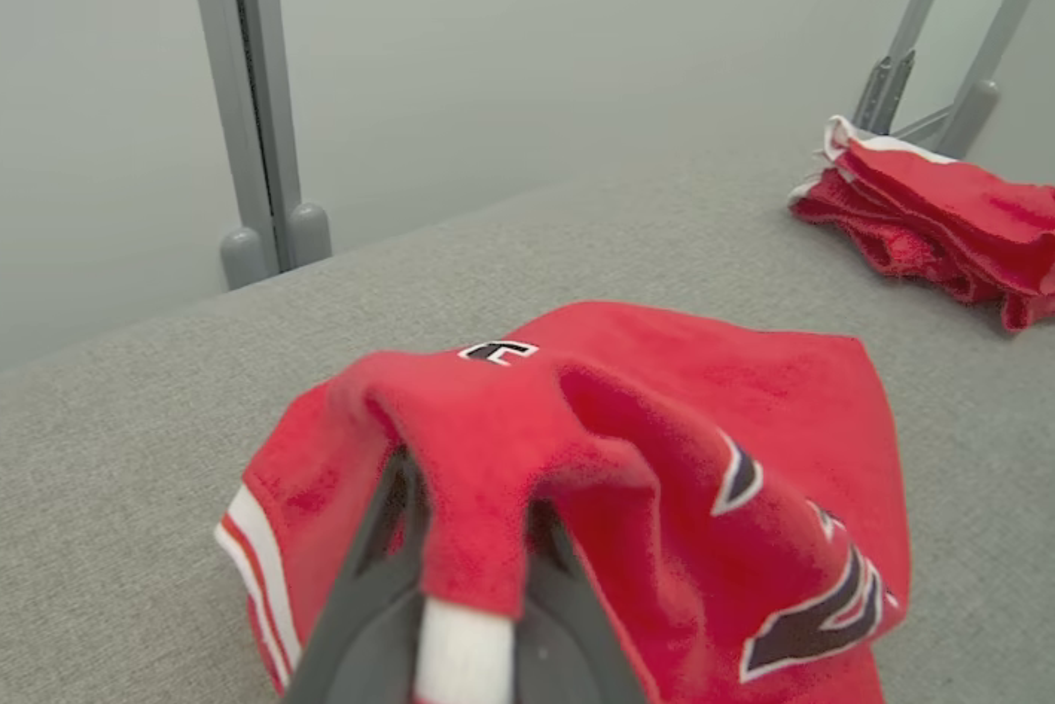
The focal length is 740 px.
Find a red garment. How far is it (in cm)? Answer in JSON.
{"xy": [963, 229], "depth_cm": 36.7}
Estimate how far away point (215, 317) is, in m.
0.38
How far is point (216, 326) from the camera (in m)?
0.37
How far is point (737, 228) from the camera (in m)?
0.45
